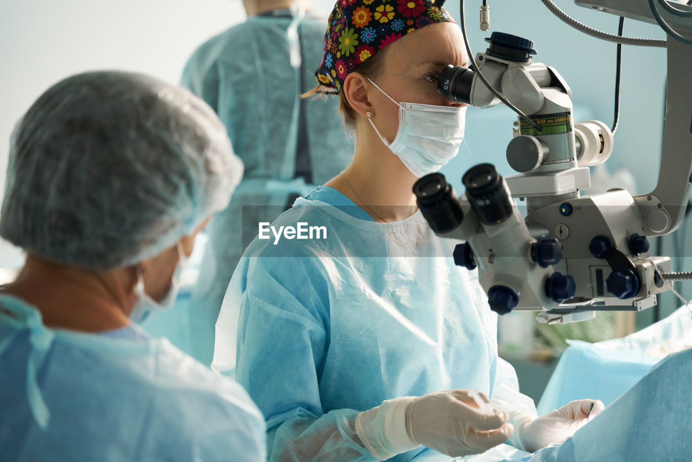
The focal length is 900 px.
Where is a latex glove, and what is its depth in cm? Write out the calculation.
Position in the image: (556, 424)
Endpoints: (518, 439), (603, 404)
Span in the image = √((603 - 518)² + (439 - 404)²) = 92 px
Real span ≈ 12.9 cm
Depth = focal length · real span / span in the image = 900 · 12.9 / 92 = 126.2 cm
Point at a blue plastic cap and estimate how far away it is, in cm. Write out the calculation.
Position in the image: (512, 41)
Endpoints: (486, 38), (537, 52)
Span in the image = √((537 - 486)² + (52 - 38)²) = 53 px
Real span ≈ 6.5 cm
Depth = focal length · real span / span in the image = 900 · 6.5 / 53 = 110.4 cm
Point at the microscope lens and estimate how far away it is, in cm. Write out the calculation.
Position in the image: (487, 193)
Endpoints: (474, 166), (500, 222)
Span in the image = √((500 - 474)² + (222 - 166)²) = 62 px
Real span ≈ 6.5 cm
Depth = focal length · real span / span in the image = 900 · 6.5 / 62 = 94.4 cm
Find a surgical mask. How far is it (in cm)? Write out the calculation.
Position in the image: (425, 135)
Endpoints: (375, 130), (463, 138)
Span in the image = √((463 - 375)² + (138 - 130)²) = 88 px
Real span ≈ 12.9 cm
Depth = focal length · real span / span in the image = 900 · 12.9 / 88 = 131.9 cm
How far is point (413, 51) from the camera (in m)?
1.29
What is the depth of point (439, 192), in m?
0.97
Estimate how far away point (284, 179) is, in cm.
215.3
